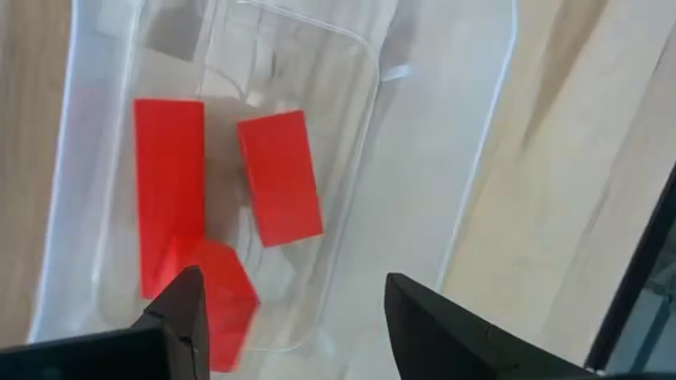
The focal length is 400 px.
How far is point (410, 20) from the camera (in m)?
0.200
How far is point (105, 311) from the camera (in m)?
0.197
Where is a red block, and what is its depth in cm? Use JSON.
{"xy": [273, 135], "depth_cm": 17.8}
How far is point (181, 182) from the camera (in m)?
0.173
